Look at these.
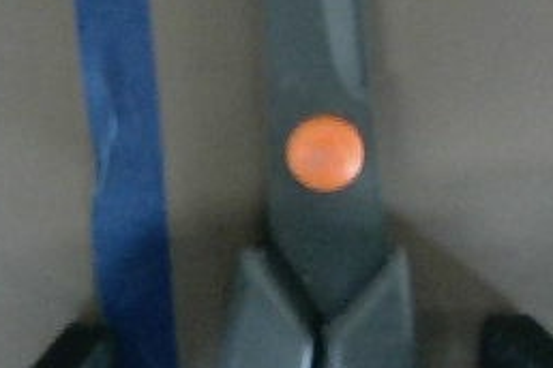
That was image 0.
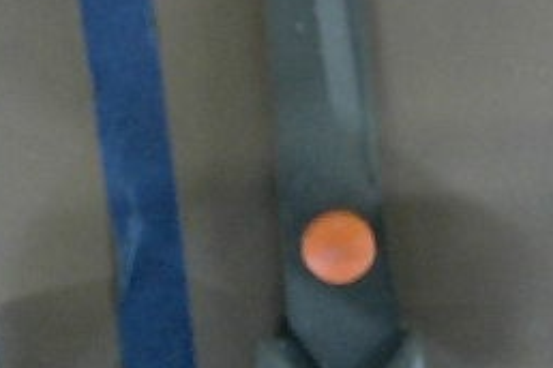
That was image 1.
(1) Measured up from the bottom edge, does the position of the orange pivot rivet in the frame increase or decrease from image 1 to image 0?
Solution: increase
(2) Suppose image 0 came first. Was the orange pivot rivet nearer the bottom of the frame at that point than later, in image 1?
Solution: no
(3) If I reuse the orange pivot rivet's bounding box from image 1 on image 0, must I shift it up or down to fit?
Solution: up
